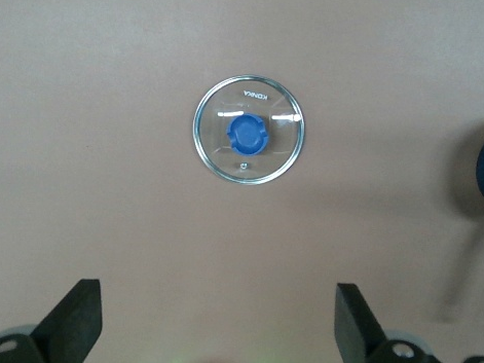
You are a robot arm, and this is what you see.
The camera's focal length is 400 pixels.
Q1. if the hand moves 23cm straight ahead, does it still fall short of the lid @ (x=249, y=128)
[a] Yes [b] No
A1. a

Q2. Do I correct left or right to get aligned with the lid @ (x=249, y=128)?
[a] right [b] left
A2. a

